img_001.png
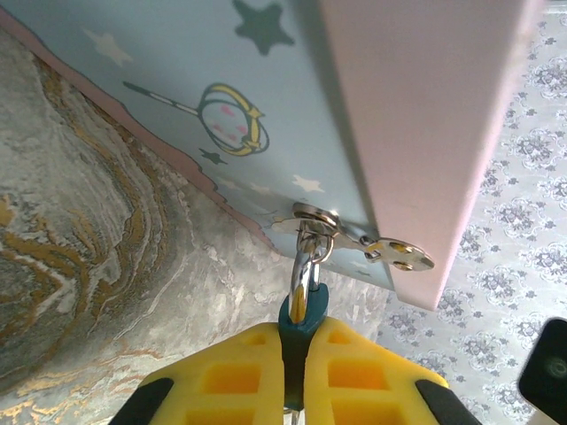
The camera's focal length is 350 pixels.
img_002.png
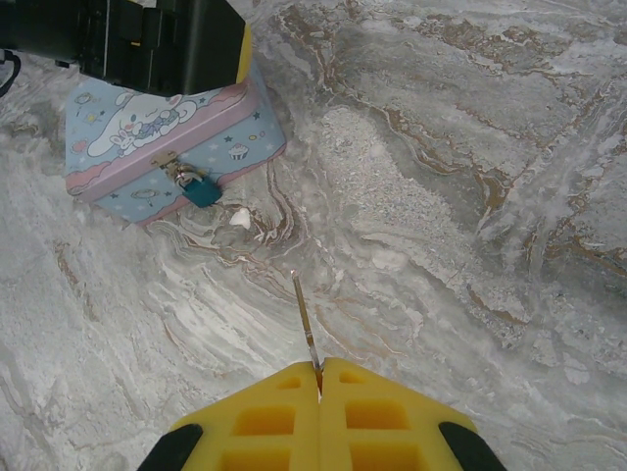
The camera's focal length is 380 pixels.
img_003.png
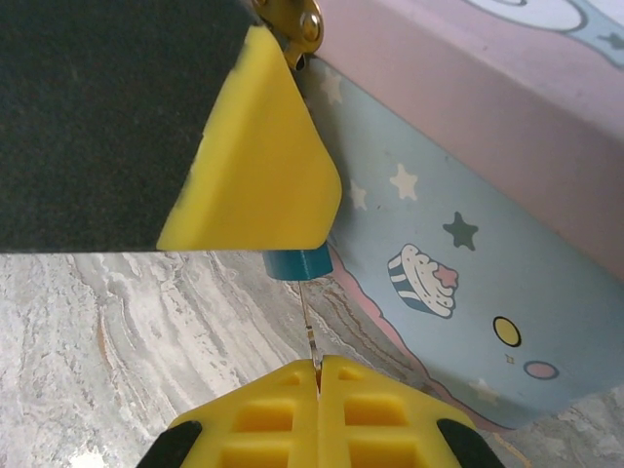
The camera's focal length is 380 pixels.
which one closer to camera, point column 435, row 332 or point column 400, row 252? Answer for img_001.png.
point column 400, row 252
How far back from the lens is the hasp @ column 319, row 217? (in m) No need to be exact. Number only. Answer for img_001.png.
0.09
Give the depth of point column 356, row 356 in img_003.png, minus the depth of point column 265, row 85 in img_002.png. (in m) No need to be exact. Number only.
-0.22
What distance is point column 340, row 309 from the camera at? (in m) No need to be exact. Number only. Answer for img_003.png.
0.15
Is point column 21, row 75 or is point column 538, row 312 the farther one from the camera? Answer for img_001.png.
point column 538, row 312
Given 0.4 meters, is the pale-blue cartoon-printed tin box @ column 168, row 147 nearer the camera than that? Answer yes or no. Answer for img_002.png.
Yes.
